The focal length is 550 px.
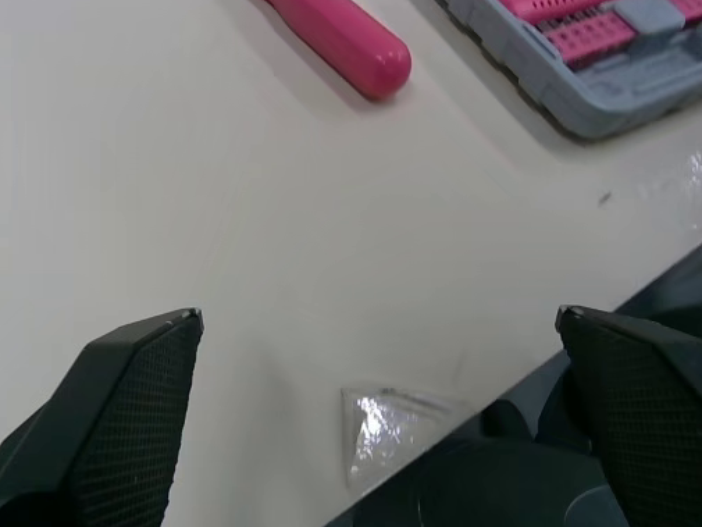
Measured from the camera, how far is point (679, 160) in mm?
229

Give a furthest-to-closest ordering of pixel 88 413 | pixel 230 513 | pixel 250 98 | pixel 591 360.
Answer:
pixel 250 98 → pixel 230 513 → pixel 591 360 → pixel 88 413

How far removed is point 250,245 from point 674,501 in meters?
0.135

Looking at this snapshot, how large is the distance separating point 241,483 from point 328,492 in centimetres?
2.3

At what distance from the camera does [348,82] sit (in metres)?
0.215

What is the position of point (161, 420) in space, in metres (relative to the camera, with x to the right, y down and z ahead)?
(-0.028, 0.024, 0.081)

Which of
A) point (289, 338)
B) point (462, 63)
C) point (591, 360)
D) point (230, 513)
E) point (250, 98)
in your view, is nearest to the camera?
point (591, 360)

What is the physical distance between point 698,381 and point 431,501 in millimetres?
285

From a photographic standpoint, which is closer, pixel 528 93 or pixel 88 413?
pixel 88 413

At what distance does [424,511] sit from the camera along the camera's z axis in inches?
12.82

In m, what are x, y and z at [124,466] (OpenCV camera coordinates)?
(-0.028, 0.025, 0.066)

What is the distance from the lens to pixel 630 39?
0.235m

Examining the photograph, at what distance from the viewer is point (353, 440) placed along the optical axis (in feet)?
0.493

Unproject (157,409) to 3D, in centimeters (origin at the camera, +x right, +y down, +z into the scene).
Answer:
(-2.8, 2.1, 7.9)

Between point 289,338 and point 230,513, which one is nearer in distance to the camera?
point 230,513

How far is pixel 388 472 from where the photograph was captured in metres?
0.148

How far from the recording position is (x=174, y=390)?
88mm

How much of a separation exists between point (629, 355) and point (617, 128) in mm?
162

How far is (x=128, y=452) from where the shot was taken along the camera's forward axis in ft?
0.223

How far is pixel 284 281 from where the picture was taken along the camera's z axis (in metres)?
0.172

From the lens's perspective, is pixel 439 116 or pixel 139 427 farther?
pixel 439 116

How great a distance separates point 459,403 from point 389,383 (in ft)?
0.071

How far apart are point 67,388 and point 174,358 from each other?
0.024 metres
